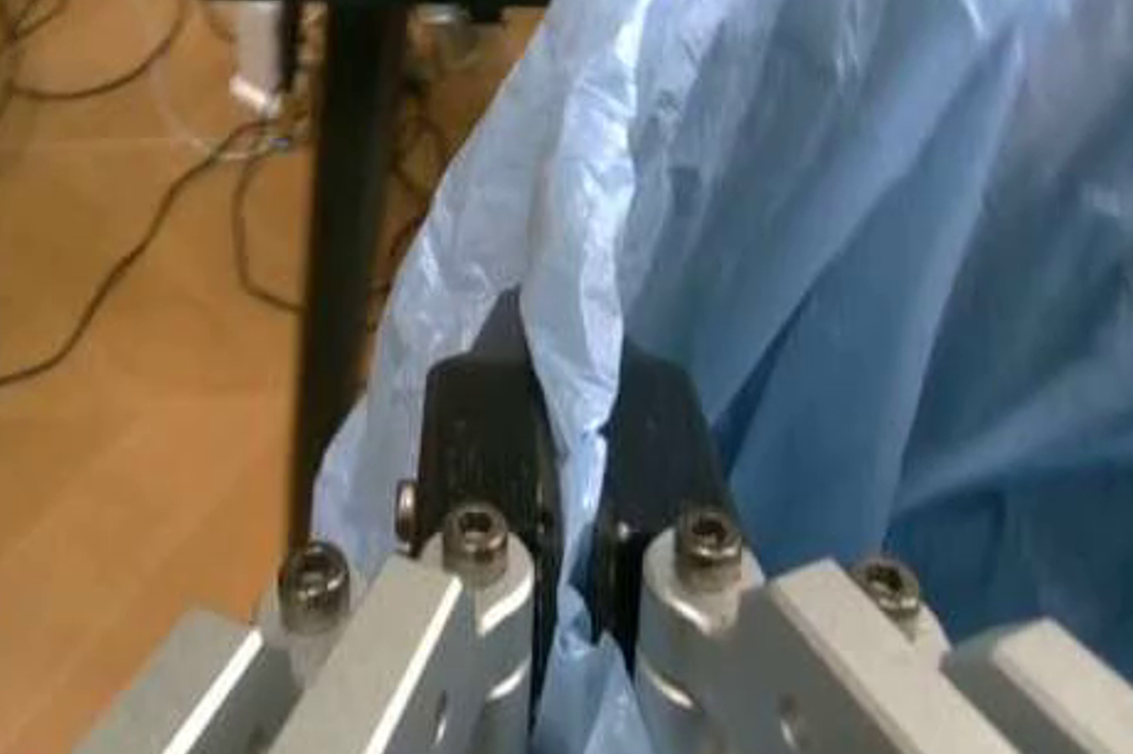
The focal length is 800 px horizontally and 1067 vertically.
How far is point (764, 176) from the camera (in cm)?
16.2
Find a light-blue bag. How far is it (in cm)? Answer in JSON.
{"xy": [883, 119], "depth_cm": 15.2}
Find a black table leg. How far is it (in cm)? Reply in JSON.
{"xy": [363, 75], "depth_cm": 39.1}
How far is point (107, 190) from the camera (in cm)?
119.8
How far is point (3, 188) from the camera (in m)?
1.168
